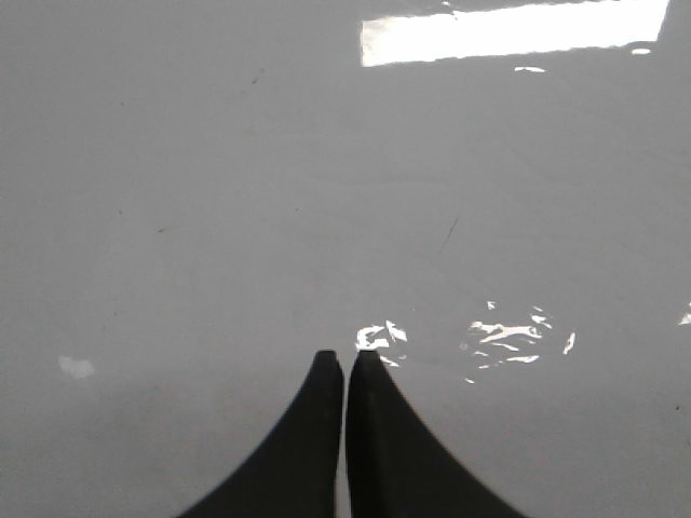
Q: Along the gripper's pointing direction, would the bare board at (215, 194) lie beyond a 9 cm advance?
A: yes
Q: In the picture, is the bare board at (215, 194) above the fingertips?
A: yes
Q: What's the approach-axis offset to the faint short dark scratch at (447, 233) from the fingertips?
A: 10.5 cm
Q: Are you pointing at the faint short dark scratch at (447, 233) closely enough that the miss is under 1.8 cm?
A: no
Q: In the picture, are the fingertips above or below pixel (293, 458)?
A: above
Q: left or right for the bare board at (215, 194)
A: left
